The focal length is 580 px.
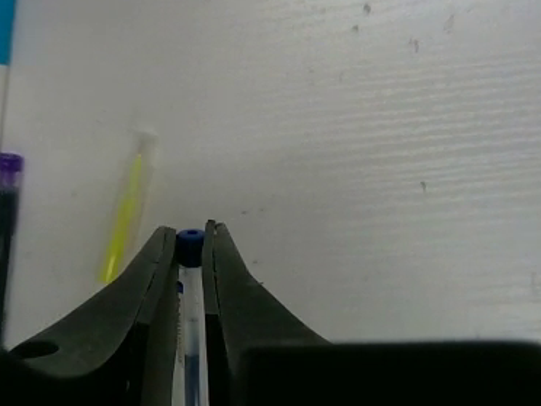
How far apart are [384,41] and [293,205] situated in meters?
0.06

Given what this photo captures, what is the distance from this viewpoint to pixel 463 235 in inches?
7.53

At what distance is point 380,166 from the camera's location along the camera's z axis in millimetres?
188

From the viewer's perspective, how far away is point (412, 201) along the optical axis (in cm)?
19.0

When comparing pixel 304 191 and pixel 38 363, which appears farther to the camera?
pixel 304 191

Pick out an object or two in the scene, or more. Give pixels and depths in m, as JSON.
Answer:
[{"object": "blue pen", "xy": [192, 312], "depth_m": 0.089}, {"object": "yellow pen", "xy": [127, 224], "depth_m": 0.196}]

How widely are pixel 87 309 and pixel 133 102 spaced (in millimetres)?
111

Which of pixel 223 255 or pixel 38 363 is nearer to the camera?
pixel 38 363

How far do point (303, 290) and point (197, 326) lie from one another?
11.7 cm

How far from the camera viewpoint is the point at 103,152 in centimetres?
19.1

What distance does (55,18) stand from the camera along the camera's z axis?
183 mm

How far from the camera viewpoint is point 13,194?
0.19 metres

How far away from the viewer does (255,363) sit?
0.110ft

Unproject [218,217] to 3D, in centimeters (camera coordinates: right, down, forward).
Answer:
(-1.8, 0.5, 19.4)

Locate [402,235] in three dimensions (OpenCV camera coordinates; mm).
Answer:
(42, 10, 192)

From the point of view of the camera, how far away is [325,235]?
19.4cm

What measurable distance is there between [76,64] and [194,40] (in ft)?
0.14
